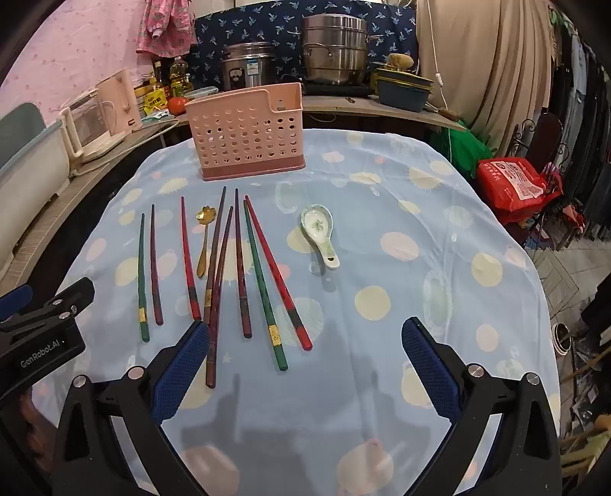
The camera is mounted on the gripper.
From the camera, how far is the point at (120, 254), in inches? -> 10.4 inches
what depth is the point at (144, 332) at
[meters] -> 0.184 meters
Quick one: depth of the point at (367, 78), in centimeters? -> 87.9 centimeters
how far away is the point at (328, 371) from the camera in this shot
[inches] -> 6.7 inches
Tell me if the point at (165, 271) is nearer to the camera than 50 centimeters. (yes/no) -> yes
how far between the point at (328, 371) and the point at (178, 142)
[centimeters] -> 100.5 centimeters
